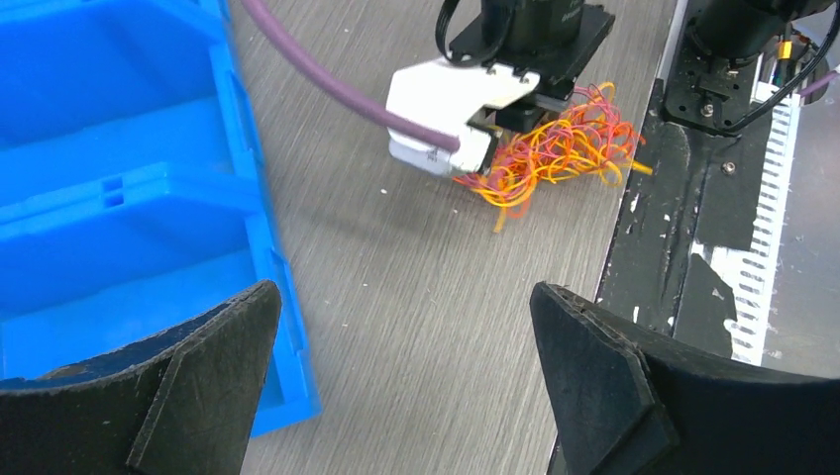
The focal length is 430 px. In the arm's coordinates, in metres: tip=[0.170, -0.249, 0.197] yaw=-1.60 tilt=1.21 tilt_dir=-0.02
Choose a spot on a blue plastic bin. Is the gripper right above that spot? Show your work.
Blue plastic bin: pixel (138, 233)
Going straight down, the gripper lands at: (417, 343)
Gap right in the picture ≈ -0.177 m
Gap up in the picture ≈ 0.059 m
Picture right, in the arm's axes = (cos(yaw), sin(yaw)) = (cos(-1.60), sin(-1.60)) = (-0.029, -1.000)
Picture up, in the arm's axes = (-sin(yaw), cos(yaw)) = (1.000, -0.029)
Move = gap right × picture right + gap up × picture up = -0.177 × (-0.029, -1.000) + 0.059 × (1.000, -0.029) = (0.064, 0.175) m
Goal = tip + move = (0.170, -0.249) + (0.064, 0.175) = (0.234, -0.074) m
Distance to move = √(0.064² + 0.175²) = 0.186 m
Lined up (within 0.02 m)? 0.186 ≥ 0.02, so no
